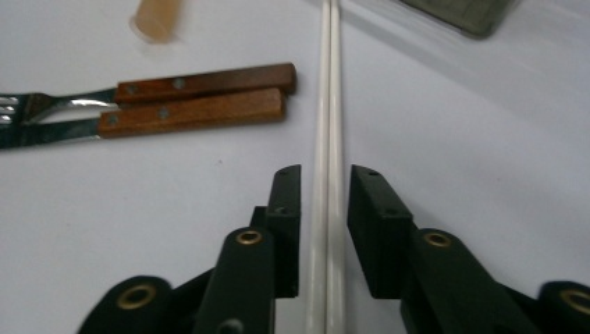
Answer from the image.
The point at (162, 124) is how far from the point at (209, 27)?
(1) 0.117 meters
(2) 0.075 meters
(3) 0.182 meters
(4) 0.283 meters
2

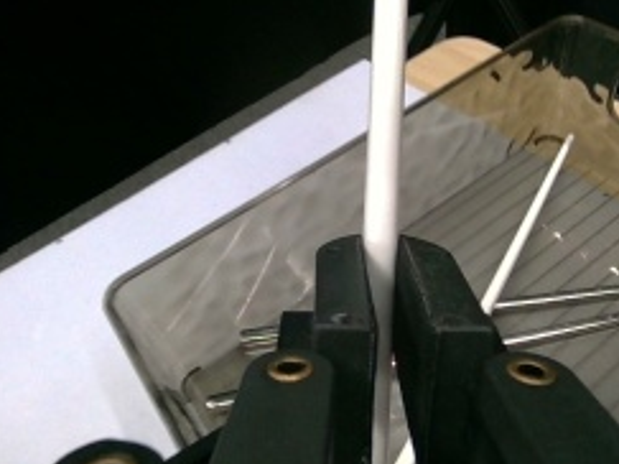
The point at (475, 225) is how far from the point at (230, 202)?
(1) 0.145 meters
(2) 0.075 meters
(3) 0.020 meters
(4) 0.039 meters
1

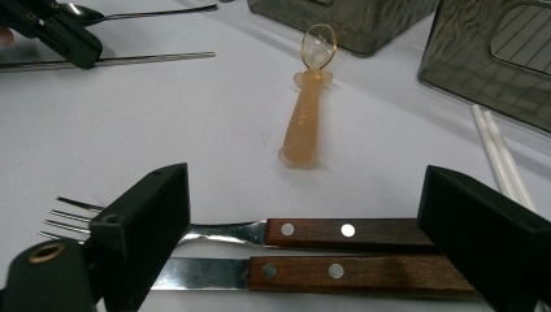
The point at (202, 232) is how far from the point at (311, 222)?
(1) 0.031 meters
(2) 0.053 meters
2

